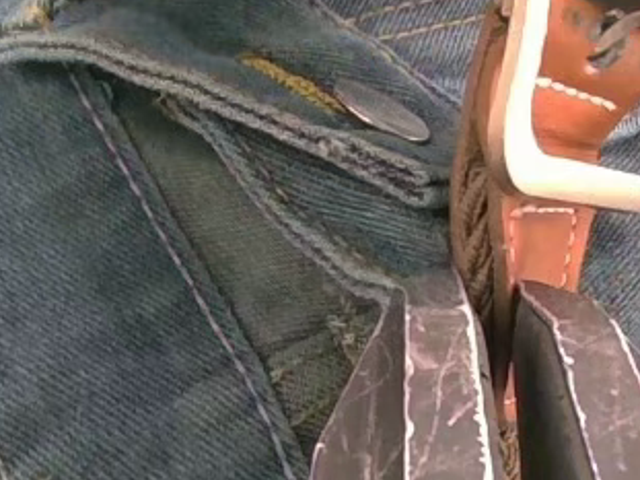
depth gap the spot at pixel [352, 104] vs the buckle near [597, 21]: 2.6cm
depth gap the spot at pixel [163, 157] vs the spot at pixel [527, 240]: 4.3cm
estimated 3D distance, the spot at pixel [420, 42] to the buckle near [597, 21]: 4.4cm
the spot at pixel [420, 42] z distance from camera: 14.8cm
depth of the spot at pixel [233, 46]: 14.4cm
